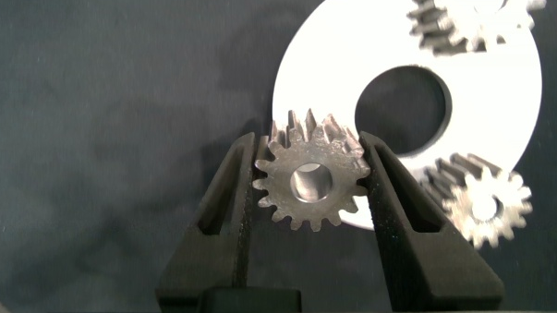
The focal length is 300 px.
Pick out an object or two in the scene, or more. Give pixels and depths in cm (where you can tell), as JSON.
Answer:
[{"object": "white disc plate", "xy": [505, 110], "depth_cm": 15.2}, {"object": "smaller gear", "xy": [307, 179]}]

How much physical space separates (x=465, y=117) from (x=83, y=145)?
0.707ft

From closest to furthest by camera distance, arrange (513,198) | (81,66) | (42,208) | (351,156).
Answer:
(351,156) < (513,198) < (81,66) < (42,208)

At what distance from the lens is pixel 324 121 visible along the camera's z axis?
10.6 centimetres

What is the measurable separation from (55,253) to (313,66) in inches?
8.27

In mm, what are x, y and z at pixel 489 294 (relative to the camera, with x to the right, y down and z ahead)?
(43, 28, 61)

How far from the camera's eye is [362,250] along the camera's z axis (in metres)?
0.19

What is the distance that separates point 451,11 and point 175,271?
5.29 inches

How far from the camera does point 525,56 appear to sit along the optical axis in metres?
0.14

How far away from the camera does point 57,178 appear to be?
0.612 ft

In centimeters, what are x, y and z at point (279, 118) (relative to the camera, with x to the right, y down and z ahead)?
(0.0, -2.0, 15.7)

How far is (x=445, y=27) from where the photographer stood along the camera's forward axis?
12.0cm

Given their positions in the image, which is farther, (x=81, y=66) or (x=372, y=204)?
(x=81, y=66)

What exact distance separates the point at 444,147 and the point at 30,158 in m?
0.24

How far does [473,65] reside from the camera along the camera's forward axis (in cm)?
14.7

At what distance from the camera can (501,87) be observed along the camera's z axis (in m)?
0.15

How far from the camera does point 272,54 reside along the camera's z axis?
0.16 m

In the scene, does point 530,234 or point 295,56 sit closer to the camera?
point 295,56
